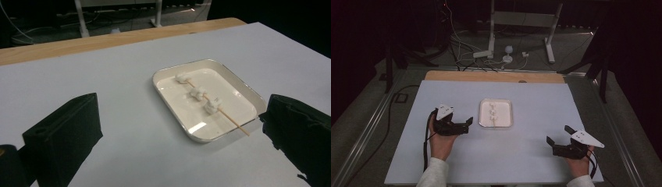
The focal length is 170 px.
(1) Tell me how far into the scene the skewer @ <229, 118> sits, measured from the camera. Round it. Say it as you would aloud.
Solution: twenty-five centimetres
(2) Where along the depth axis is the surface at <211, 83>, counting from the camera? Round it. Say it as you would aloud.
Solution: thirty-one centimetres
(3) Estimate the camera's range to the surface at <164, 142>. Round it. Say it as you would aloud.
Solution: twenty-two centimetres
